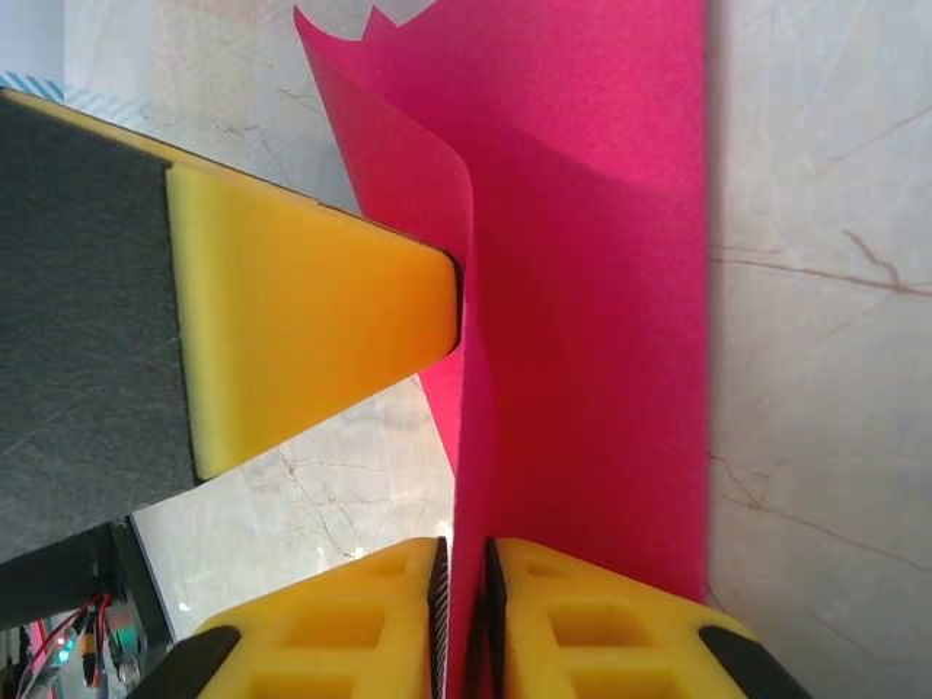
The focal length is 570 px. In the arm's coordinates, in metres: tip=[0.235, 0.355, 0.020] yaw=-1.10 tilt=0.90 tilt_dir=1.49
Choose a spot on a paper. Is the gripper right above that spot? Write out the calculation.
Paper: at (597, 291)
Where the gripper would land: (496, 556)
Gap right in the picture ≈ 0.020 m
Gap up in the picture ≈ 0.044 m
Picture right, in the arm's axes = (cos(yaw), sin(yaw)) = (cos(-1.10), sin(-1.10)) = (0.454, -0.891)
Picture up, in the arm's axes = (-sin(yaw), cos(yaw)) = (0.891, 0.454)
Move = gap right · picture right + gap up · picture up = 0.020 · (0.454, -0.891) + 0.044 · (0.891, 0.454) = (0.048, 0.002) m
Goal = tip + move = (0.235, 0.355) + (0.048, 0.002) = (0.283, 0.357) m
Length of the move = √(0.048² + 0.002²) = 0.048 m
Lined up (within 0.02 m)? 0.048 ≥ 0.02, so no
